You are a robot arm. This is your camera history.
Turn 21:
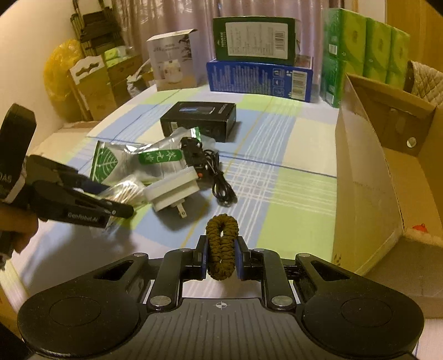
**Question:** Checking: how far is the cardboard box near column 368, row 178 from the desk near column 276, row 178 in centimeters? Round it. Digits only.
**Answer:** 16

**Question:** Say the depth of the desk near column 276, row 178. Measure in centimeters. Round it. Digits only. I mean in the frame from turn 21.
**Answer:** 29

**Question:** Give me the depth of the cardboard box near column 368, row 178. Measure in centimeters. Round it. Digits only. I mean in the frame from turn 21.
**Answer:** 13

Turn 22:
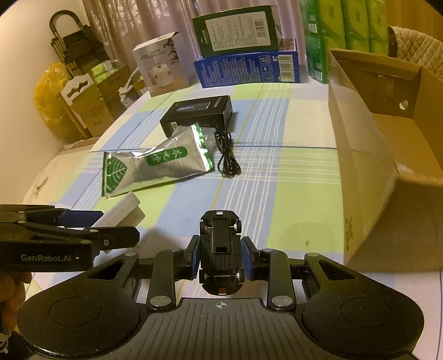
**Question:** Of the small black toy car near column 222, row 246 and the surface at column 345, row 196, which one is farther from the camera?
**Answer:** surface at column 345, row 196

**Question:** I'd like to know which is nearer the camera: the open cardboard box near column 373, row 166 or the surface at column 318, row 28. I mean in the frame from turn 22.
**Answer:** open cardboard box near column 373, row 166

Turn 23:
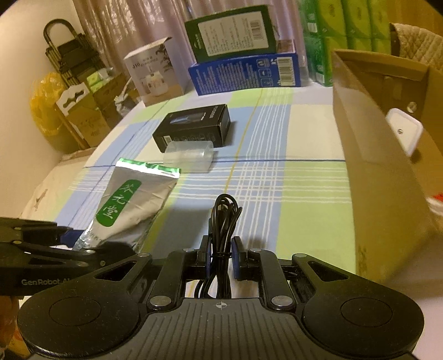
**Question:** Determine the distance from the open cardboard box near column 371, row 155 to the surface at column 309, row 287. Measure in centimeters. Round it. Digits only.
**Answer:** 13

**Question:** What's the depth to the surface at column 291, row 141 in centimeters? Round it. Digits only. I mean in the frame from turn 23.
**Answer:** 31

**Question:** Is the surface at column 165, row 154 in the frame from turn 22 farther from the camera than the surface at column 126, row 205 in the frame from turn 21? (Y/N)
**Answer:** Y

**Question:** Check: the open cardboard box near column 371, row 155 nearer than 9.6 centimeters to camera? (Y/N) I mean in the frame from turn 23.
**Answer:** N

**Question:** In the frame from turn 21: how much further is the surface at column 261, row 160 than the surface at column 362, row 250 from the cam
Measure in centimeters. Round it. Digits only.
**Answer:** 20

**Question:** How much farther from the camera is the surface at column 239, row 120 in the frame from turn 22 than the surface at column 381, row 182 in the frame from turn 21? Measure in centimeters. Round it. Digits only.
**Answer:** 29

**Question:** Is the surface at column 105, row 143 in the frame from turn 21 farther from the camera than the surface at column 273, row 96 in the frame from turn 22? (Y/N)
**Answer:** N

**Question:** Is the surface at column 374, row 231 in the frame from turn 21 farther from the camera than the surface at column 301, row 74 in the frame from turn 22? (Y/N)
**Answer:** N

